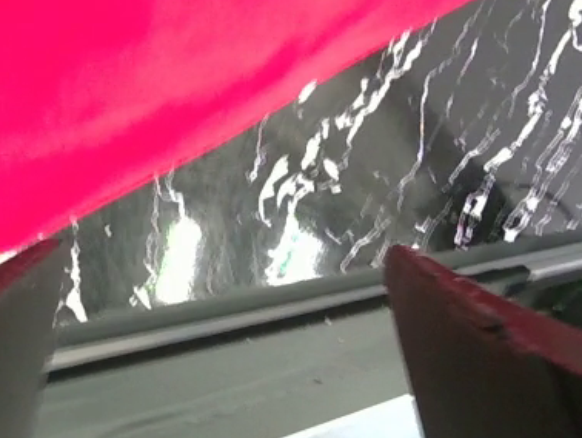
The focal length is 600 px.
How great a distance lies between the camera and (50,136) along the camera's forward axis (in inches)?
8.41

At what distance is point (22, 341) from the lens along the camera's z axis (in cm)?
11.8

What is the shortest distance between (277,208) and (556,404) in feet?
0.784

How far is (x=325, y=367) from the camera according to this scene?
436 millimetres

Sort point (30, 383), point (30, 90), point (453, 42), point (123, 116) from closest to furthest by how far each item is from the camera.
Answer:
point (30, 383) → point (30, 90) → point (123, 116) → point (453, 42)

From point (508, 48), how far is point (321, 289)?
0.176 metres

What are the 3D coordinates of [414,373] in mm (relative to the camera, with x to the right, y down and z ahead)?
(27, 33, 136)

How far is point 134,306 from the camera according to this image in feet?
0.983

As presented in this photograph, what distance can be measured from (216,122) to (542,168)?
11.07 inches

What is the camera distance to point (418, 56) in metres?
0.301

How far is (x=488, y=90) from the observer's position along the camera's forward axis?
349mm

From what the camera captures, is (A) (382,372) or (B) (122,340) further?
(A) (382,372)

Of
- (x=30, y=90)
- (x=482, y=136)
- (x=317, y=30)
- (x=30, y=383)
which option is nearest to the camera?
(x=30, y=383)

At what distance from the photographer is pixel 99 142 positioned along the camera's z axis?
0.226 metres

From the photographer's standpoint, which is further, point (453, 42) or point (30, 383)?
point (453, 42)

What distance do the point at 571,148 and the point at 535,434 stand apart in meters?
0.405

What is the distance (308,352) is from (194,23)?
0.259 metres

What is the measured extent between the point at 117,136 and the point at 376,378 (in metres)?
0.335

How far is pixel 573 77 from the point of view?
1.280ft

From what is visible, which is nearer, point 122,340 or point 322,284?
point 122,340

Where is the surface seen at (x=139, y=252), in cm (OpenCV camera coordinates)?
(-7.2, 1.6, 28.0)

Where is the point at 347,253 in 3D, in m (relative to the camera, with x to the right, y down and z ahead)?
(0.033, 0.020, 0.371)

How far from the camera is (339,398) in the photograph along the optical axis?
47.7cm
